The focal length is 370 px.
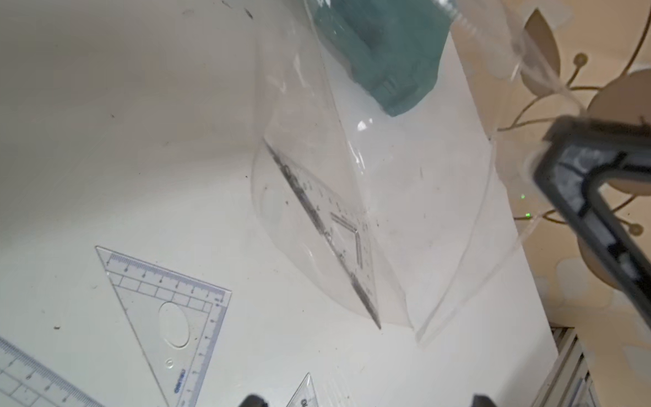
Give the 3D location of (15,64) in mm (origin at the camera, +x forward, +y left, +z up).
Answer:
(228, 171, 72)

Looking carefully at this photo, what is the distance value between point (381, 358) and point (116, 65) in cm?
29.2

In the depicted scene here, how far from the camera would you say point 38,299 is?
0.695ft

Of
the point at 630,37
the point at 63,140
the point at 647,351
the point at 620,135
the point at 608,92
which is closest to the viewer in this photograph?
the point at 620,135

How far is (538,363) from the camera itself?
0.47 meters

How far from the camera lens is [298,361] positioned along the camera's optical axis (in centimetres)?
28.3

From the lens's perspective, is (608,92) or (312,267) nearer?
(312,267)

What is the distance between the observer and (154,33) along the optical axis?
275mm

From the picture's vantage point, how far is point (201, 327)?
25.2 centimetres

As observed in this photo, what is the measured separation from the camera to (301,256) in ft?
0.99

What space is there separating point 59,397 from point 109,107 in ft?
0.51

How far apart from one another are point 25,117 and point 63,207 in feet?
0.17

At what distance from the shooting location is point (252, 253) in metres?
0.28

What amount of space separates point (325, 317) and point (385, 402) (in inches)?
3.71

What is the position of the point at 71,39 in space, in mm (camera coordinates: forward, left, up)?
(246, 152, 93)

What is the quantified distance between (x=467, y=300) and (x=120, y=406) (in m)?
0.34

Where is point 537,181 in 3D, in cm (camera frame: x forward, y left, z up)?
(9.5, -5.8, 0.6)

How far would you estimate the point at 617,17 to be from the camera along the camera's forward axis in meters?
0.42

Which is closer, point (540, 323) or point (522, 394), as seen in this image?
point (522, 394)

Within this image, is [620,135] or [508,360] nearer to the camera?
[620,135]

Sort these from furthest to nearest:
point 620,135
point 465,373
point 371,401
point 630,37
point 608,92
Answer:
point 608,92 → point 630,37 → point 465,373 → point 371,401 → point 620,135

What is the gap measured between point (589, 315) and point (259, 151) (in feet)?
1.85

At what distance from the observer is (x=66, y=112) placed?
0.24 m
